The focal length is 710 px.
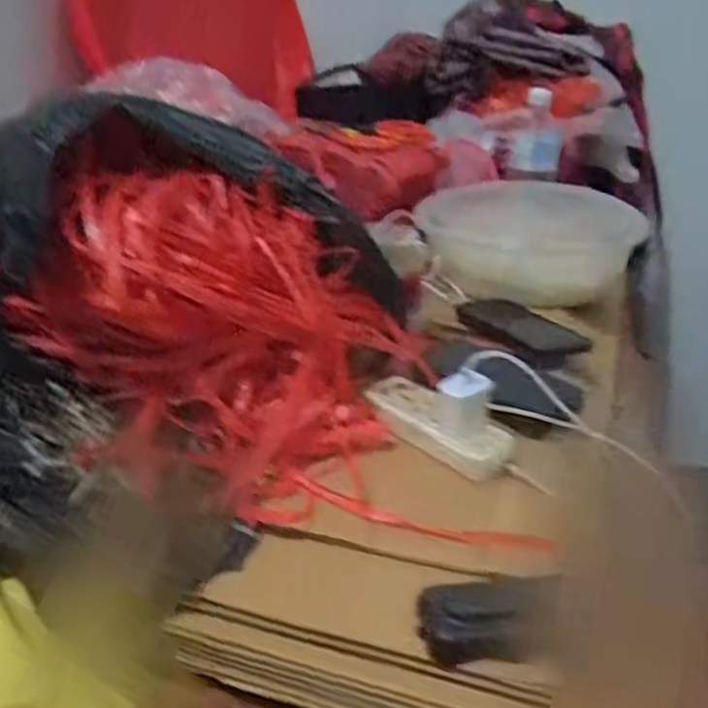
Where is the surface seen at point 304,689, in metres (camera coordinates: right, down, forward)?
(-0.032, 0.213, 0.450)

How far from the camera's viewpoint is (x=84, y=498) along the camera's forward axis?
49.7 centimetres

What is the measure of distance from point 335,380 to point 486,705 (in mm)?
282

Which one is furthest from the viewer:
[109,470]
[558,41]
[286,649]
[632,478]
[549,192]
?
[558,41]

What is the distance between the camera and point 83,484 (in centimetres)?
50.2

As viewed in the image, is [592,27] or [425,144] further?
[592,27]

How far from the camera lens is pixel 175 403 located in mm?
561

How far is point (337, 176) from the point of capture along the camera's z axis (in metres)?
1.101

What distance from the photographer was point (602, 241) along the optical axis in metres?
0.911

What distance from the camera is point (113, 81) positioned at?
115.3 cm

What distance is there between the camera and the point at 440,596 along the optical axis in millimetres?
429

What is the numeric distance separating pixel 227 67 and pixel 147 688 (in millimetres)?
1393

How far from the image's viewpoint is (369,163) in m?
1.044

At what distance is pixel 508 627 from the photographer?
1.391 ft

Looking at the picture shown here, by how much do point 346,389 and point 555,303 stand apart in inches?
15.66

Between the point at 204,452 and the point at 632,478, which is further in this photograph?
the point at 632,478

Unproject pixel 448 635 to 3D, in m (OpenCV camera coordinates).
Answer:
(0.056, 0.168, 0.422)

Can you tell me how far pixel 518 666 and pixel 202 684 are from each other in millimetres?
214

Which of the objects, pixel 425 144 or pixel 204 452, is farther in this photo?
pixel 425 144

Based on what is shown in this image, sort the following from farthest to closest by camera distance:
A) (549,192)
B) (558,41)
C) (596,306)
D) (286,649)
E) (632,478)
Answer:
(558,41)
(549,192)
(596,306)
(632,478)
(286,649)

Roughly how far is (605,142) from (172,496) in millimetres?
1170

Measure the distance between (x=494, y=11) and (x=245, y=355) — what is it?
100.4 cm

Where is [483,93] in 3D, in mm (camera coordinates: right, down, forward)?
(228, -458, 1245)
